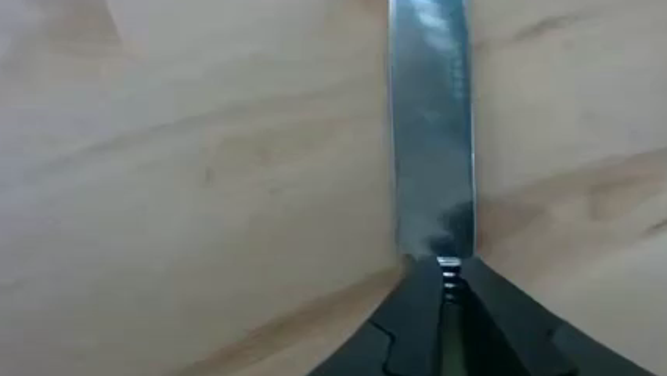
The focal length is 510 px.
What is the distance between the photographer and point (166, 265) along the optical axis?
0.411 ft

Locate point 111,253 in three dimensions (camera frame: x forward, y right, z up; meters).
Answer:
(0.128, -0.052, -0.015)

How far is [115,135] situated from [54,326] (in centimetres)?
4.7

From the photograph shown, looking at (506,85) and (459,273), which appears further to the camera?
(506,85)

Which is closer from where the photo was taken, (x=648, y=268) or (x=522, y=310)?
(x=522, y=310)

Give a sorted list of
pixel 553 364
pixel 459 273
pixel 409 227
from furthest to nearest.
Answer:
1. pixel 409 227
2. pixel 459 273
3. pixel 553 364

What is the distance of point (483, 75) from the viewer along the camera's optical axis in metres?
0.12

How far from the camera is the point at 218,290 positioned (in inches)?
4.84

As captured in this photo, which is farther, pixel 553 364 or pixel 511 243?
pixel 511 243

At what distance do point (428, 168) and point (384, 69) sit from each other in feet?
0.09

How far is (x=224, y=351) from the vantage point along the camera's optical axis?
0.397 ft

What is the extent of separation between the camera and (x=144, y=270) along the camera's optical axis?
0.13 metres

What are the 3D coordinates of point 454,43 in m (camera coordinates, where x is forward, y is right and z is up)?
(0.119, 0.029, 0.035)

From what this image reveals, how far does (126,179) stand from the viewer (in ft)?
0.42

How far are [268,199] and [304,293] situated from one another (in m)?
0.02

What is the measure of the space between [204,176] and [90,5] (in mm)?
53

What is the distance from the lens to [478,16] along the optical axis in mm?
121

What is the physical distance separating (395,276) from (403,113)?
3.8cm

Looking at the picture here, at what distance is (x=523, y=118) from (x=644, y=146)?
1.16 inches

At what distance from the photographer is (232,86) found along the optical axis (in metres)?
0.13

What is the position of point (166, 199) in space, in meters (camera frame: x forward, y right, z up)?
(0.127, -0.039, -0.003)

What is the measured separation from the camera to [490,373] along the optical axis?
75 mm

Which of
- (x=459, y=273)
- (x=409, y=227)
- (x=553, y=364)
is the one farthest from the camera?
(x=409, y=227)
